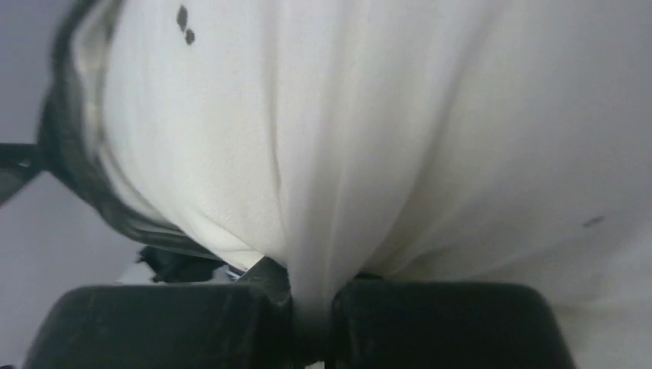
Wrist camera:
What's the camera's distance to pixel (69, 48)?
Answer:
The distance from the camera to pixel (69, 48) comes out to 268 millimeters.
How do pixel (299, 274) and pixel (64, 91) compare, which is closer to the camera?
Answer:
Of pixel (299, 274) and pixel (64, 91), nearest the camera position is pixel (299, 274).
So how far away from us is pixel (48, 310) in this picture?
Answer:
In camera coordinates, pixel (48, 310) has a depth of 655 millimeters.
In the actual world, pixel (31, 210) is how far from pixel (48, 310)?
Answer:
Pixel (48, 310) lies at a distance from pixel (31, 210) of about 207 millimeters.
how far away is pixel (20, 105) from the camera in this shot
Answer:
The range from the camera to pixel (20, 105) is 570 millimeters.
Work out how far pixel (30, 134) is from the camera's viewpoint.
Answer:
The distance from the camera to pixel (30, 134) comes out to 584 millimeters.
